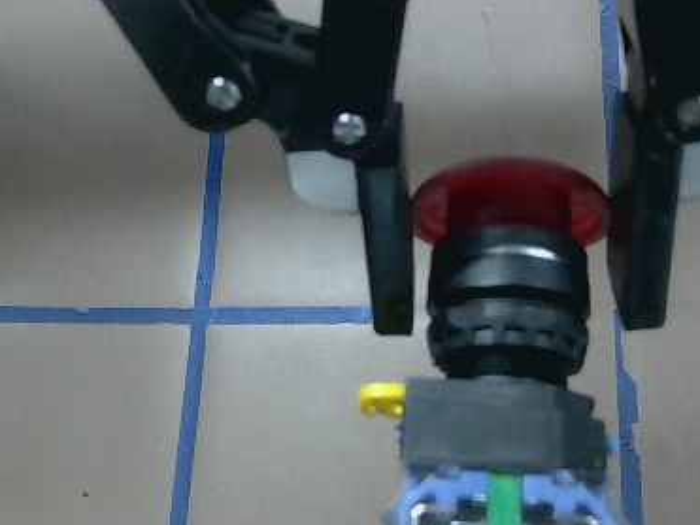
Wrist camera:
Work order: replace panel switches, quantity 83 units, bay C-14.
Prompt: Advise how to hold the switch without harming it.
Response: Grip its sides gently, without crushing it.

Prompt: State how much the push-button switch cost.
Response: Can't tell from the photo.

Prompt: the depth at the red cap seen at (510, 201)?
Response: Roughly 16.0 cm.

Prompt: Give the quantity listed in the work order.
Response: 83 units

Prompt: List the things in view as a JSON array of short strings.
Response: ["black gripper fingers", "push-button switch", "blue tape lines", "flat surface"]

